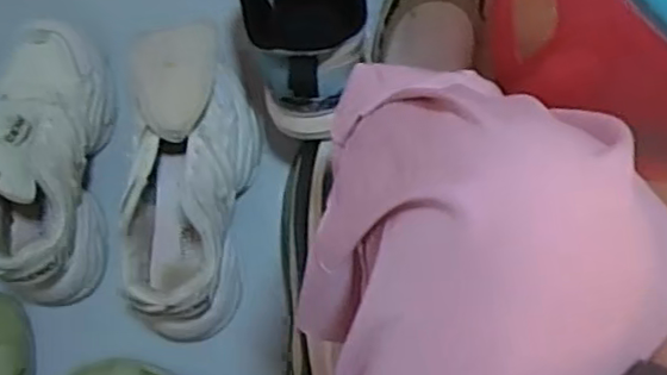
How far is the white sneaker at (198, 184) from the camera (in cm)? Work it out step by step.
Edge pixels: (200, 24), (180, 341)
Actual span across the view ≈ 26.9 cm
Apparent span = √((200 - 180)² + (341 - 24)²) = 318 px
Focal length ≈ 750 px
Distance = focal length × actual span / apparent span = 750 × 26.9 / 318 = 63.4 cm
